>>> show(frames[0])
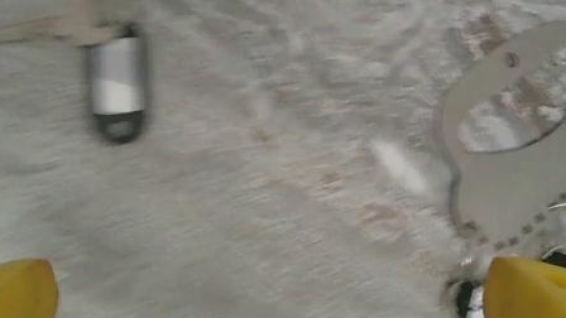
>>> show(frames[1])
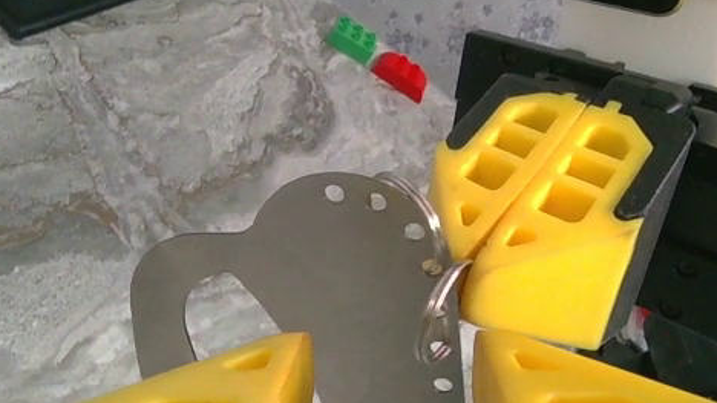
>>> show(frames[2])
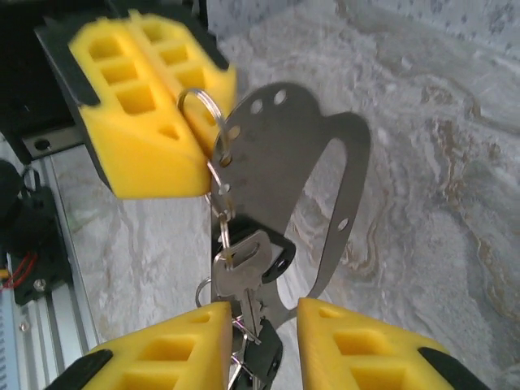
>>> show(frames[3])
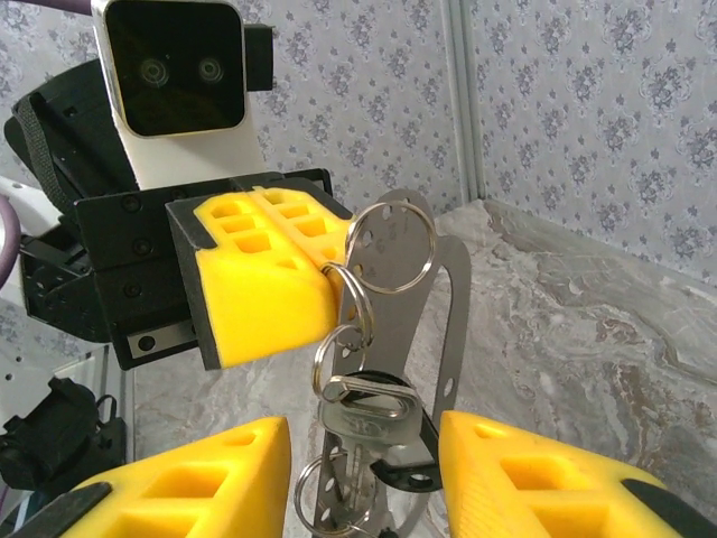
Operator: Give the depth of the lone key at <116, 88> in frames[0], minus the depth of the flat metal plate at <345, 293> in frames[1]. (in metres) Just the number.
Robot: 0.063
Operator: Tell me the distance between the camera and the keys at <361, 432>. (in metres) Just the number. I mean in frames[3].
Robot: 0.116
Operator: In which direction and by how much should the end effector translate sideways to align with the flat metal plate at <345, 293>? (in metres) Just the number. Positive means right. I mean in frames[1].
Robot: -0.010
